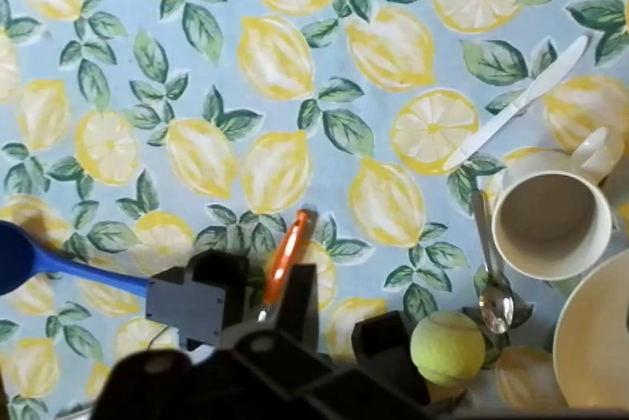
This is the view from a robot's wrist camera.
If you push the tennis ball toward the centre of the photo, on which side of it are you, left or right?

Right

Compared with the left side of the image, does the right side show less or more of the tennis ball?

More

